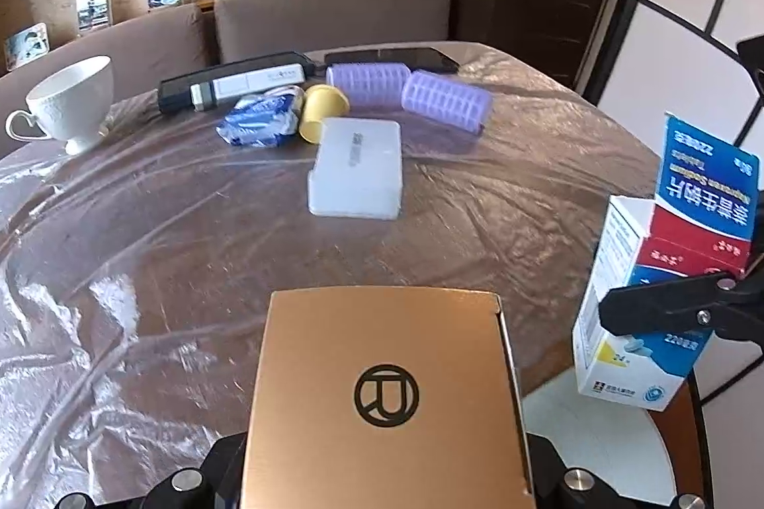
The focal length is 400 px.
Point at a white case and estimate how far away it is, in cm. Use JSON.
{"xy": [358, 176], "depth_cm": 21.9}
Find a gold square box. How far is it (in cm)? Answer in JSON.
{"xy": [387, 410], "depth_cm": 7.0}
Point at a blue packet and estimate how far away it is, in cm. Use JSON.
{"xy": [258, 123], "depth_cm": 24.6}
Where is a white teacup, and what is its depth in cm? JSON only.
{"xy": [73, 100], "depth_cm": 21.4}
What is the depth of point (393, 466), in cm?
6.4
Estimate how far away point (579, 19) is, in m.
1.34
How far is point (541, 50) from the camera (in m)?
1.43
